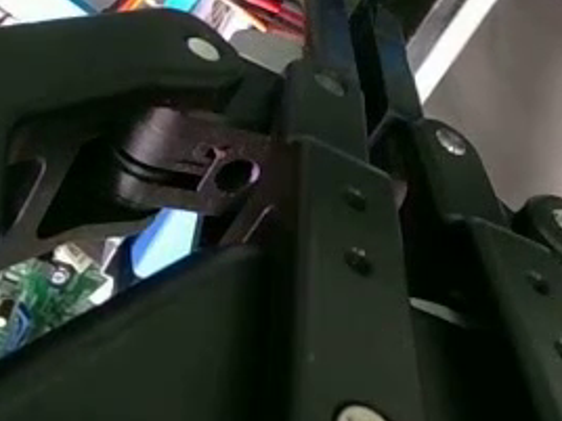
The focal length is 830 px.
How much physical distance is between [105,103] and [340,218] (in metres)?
0.03

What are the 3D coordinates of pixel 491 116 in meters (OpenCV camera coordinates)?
(0.068, -0.031, 0.265)

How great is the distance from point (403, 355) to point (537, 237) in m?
0.05

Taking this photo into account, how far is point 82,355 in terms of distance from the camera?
71mm

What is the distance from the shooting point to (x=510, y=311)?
0.09 metres

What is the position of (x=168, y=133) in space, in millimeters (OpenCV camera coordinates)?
(-14, -10, 107)

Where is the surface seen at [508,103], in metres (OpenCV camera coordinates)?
(0.071, -0.034, 0.257)

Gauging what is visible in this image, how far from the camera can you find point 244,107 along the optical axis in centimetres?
11.5

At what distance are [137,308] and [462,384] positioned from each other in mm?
35

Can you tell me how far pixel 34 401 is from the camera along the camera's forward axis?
0.07 metres

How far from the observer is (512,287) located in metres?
0.09

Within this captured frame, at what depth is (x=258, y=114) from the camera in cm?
11.7

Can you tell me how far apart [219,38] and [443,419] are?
5.9cm

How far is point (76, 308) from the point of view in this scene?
1.203 ft

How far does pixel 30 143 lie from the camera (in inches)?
3.46

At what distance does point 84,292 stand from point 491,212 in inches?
10.78

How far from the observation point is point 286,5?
6.60 inches
